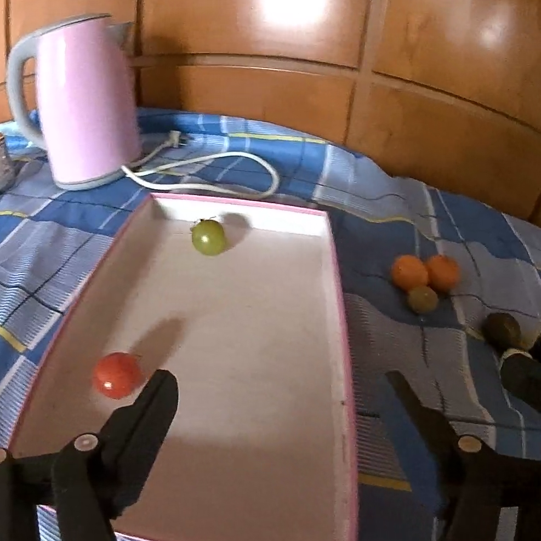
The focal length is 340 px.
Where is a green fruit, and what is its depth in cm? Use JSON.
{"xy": [208, 234], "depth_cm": 29.2}
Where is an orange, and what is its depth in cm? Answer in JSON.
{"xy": [409, 274], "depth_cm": 30.0}
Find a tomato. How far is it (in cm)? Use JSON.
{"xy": [119, 375], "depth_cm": 18.5}
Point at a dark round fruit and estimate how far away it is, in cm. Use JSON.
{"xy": [500, 328], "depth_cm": 26.1}
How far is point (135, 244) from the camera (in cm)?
29.5
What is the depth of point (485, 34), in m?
0.333
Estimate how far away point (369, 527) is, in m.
0.150
